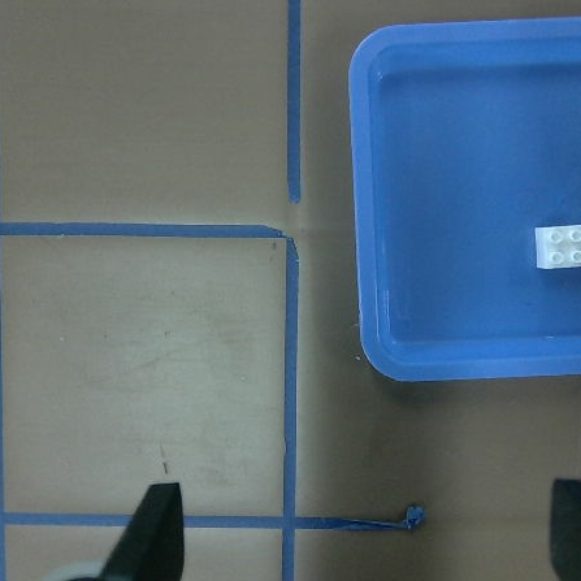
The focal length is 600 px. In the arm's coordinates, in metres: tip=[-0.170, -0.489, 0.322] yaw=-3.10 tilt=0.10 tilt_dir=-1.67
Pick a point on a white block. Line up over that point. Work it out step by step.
White block: pixel (560, 243)
Spot straight below the gripper: (336, 336)
Offset right in the image ~ 0.173 m
Offset up in the image ~ 0.072 m
Image right, in the arm's axes = (cos(yaw), sin(yaw)) = (cos(-3.10), sin(-3.10)) = (-0.999, -0.042)
Image up, in the arm's axes = (-sin(yaw), cos(yaw)) = (0.042, -0.999)
Move = offset right * image right + offset up * image up = 0.173 * (-0.999, -0.042) + 0.072 * (0.042, -0.999) = (-0.170, -0.079) m
Goal = tip + move = (-0.170, -0.489) + (-0.170, -0.079) = (-0.340, -0.568) m
Length of the move = sqrt((-0.170)**2 + (-0.079)**2) = 0.187 m
Lined up before the move (within 0.02 m)? 0.187 >= 0.02, so no
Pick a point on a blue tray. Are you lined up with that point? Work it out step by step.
Blue tray: pixel (497, 129)
Spot straight below the gripper: (336, 336)
Offset right in the image ~ 0.130 m
Offset up in the image ~ 0.164 m
Image right, in the arm's axes = (cos(yaw), sin(yaw)) = (cos(-3.10), sin(-3.10)) = (-0.999, -0.042)
Image up, in the arm's axes = (-sin(yaw), cos(yaw)) = (0.042, -0.999)
Move = offset right * image right + offset up * image up = 0.130 * (-0.999, -0.042) + 0.164 * (0.042, -0.999) = (-0.123, -0.169) m
Goal = tip + move = (-0.170, -0.489) + (-0.123, -0.169) = (-0.293, -0.658) m
Length of the move = sqrt((-0.123)**2 + (-0.169)**2) = 0.209 m
Lined up (within 0.02 m)? 0.209 >= 0.02, so no
